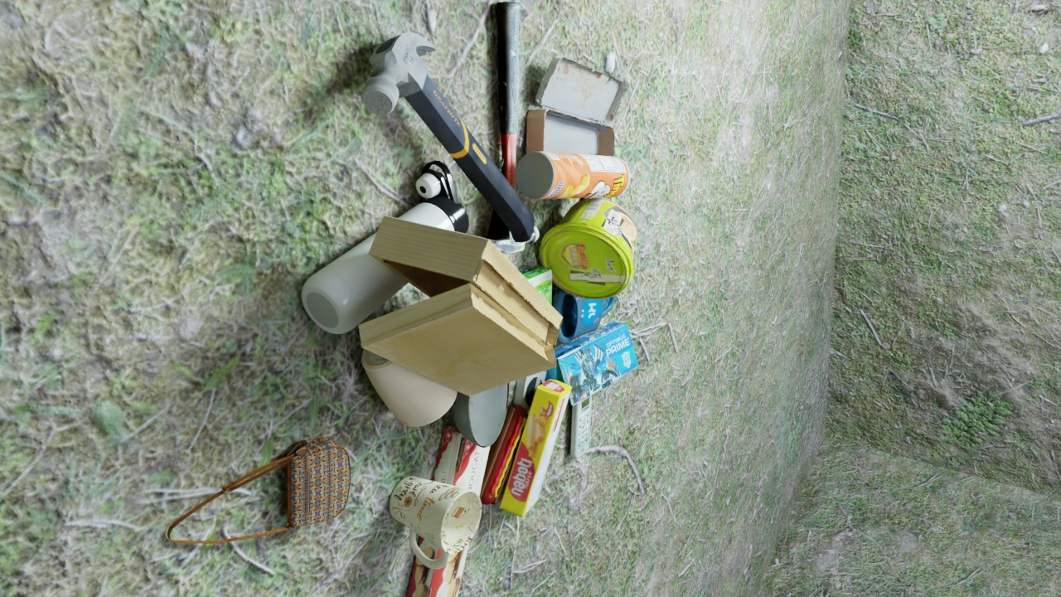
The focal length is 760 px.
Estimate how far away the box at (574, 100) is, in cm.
114.0
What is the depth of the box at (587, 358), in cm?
131.4
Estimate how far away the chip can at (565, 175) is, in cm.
108.1
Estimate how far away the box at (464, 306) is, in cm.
82.8
